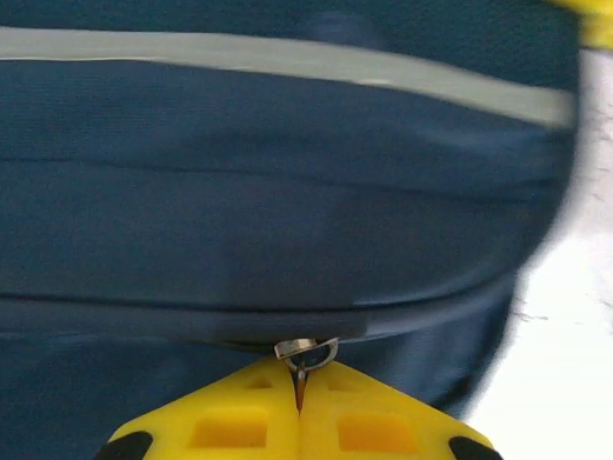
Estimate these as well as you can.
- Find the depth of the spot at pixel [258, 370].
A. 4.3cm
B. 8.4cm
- B.
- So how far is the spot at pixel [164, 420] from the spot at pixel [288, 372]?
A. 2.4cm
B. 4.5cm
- A.
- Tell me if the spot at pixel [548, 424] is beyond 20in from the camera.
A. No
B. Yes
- A.
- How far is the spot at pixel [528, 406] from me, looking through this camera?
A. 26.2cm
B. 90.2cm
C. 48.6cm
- A.
